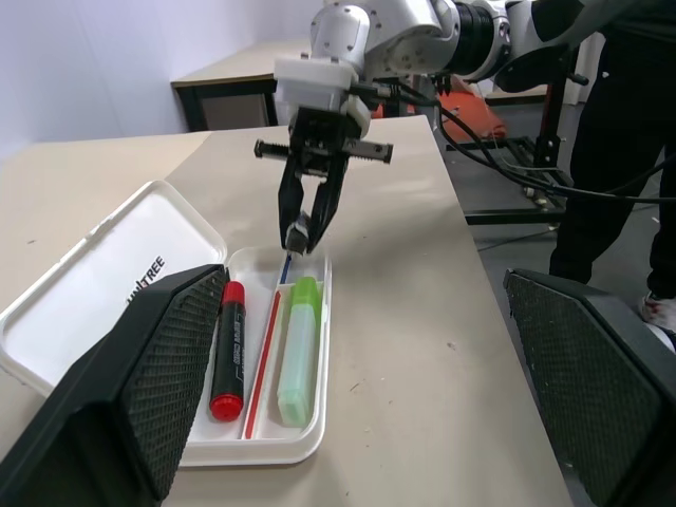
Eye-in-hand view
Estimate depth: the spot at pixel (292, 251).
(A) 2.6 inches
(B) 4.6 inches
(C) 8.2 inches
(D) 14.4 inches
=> D
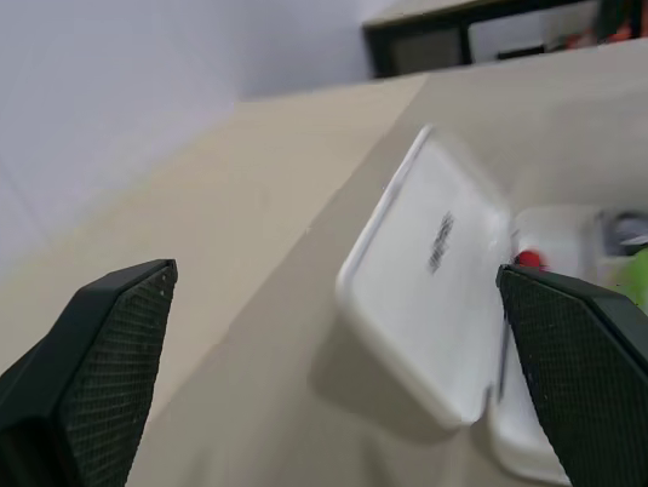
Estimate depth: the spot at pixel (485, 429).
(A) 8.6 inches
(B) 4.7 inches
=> A
